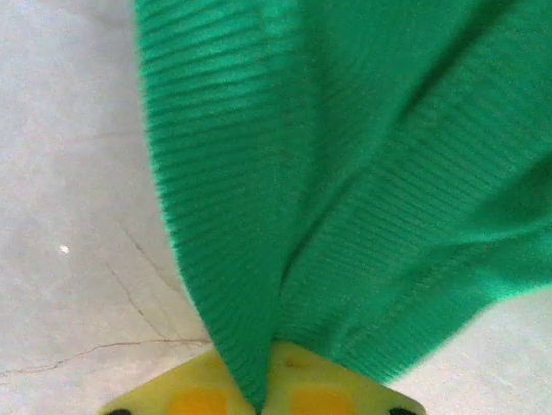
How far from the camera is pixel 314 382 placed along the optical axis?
71 millimetres

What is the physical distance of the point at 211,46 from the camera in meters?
0.069

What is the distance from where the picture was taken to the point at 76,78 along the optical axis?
0.071m

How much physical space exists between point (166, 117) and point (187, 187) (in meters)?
0.013

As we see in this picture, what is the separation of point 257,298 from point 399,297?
40 mm

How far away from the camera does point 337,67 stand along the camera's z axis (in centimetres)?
7.6

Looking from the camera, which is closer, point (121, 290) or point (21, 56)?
point (21, 56)

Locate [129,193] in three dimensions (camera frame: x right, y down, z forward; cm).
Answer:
(-3.0, -0.3, 8.0)

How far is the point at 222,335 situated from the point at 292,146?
40mm

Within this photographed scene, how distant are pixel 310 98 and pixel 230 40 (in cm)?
1.8

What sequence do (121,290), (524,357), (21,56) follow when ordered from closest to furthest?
(21,56) < (121,290) < (524,357)

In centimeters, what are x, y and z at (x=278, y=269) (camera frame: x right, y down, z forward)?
(0.0, 1.3, 8.8)

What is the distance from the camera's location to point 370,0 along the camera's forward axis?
7.3cm

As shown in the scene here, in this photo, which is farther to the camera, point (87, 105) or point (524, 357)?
point (524, 357)

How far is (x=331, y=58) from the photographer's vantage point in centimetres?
7.4

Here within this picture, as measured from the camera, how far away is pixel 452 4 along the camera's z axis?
78 millimetres

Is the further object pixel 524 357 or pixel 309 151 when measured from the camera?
pixel 524 357

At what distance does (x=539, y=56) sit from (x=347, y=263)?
0.189 feet

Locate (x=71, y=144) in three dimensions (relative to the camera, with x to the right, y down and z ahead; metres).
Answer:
(-0.039, -0.012, 0.075)

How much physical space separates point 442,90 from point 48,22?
0.246 ft

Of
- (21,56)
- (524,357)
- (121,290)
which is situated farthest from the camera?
(524,357)

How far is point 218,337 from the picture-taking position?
80 millimetres

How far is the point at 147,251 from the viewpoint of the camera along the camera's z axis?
0.086m
